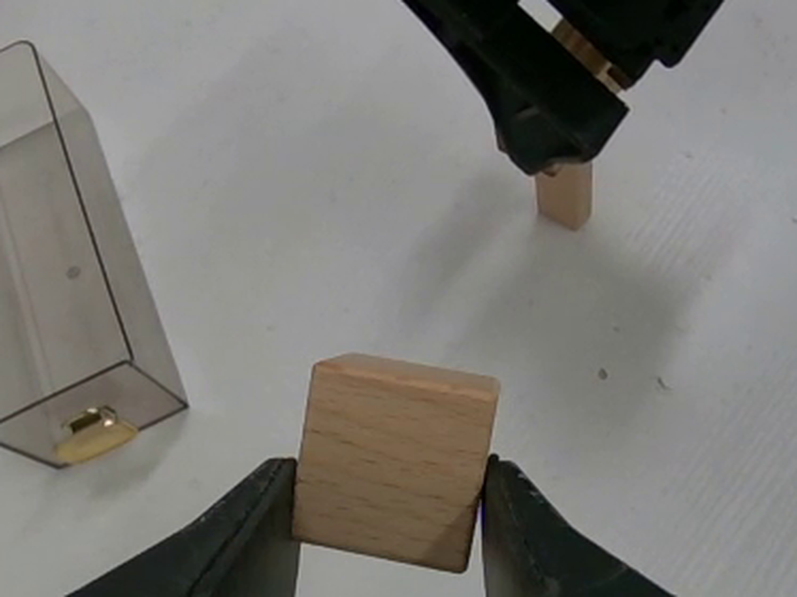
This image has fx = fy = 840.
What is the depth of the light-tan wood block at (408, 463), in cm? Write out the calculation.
Actual size ≈ 2.9 cm
Opposite edges: (302, 445), (482, 476)
Size in the image = √((482 - 302)² + (476 - 445)²) = 183 px
Distance = focal length × actual size / size in the image = 840 × 2.9 / 183 = 13.3 cm
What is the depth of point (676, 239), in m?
0.420
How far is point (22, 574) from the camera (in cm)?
42.2
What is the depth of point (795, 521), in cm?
36.5
